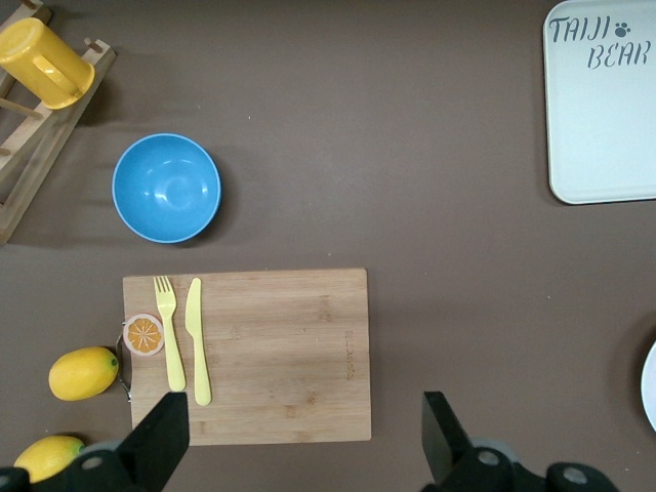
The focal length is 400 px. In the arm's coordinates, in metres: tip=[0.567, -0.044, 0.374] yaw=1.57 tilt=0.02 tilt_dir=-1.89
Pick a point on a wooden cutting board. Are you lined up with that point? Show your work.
Wooden cutting board: at (285, 333)
Going straight down, the gripper lands at: (329, 274)
Error right in the picture ≈ -0.060 m
Error up in the picture ≈ -0.079 m
Picture right, in the arm's axes = (cos(yaw), sin(yaw)) = (cos(1.57), sin(1.57)) = (0.001, 1.000)
Picture up, in the arm's axes = (-sin(yaw), cos(yaw)) = (-1.000, 0.001)
Move = error right · picture right + error up · picture up = -0.060 · (0.001, 1.000) + (-0.079) · (-1.000, 0.001) = (0.079, -0.060) m
New position = tip + move = (0.567, -0.044) + (0.079, -0.060) = (0.646, -0.104) m
Distance to move = √(0.079² + (-0.060)²) = 0.099 m
Lined up (within 0.02 m)? 0.099 ≥ 0.02, so no
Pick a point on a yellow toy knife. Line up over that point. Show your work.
Yellow toy knife: at (192, 315)
Going straight down, the gripper lands at: (329, 274)
Error right in the picture ≈ -0.185 m
Error up in the picture ≈ -0.051 m
Picture right, in the arm's axes = (cos(yaw), sin(yaw)) = (cos(1.57), sin(1.57)) = (0.001, 1.000)
Picture up, in the arm's axes = (-sin(yaw), cos(yaw)) = (-1.000, 0.001)
Move = error right · picture right + error up · picture up = -0.185 · (0.001, 1.000) + (-0.051) · (-1.000, 0.001) = (0.051, -0.185) m
New position = tip + move = (0.567, -0.044) + (0.051, -0.185) = (0.618, -0.229) m
Distance to move = √(0.051² + (-0.185)²) = 0.192 m
Lined up before moving (within 0.02 m)? 0.192 ≥ 0.02, so no
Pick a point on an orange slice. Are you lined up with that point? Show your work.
Orange slice: at (141, 330)
Going straight down, the gripper lands at: (329, 274)
Error right in the picture ≈ -0.253 m
Error up in the picture ≈ -0.071 m
Picture right, in the arm's axes = (cos(yaw), sin(yaw)) = (cos(1.57), sin(1.57)) = (0.001, 1.000)
Picture up, in the arm's axes = (-sin(yaw), cos(yaw)) = (-1.000, 0.001)
Move = error right · picture right + error up · picture up = -0.253 · (0.001, 1.000) + (-0.071) · (-1.000, 0.001) = (0.071, -0.253) m
New position = tip + move = (0.567, -0.044) + (0.071, -0.253) = (0.638, -0.297) m
Distance to move = √(0.071² + (-0.253)²) = 0.263 m
Lined up (within 0.02 m)? 0.263 ≥ 0.02, so no
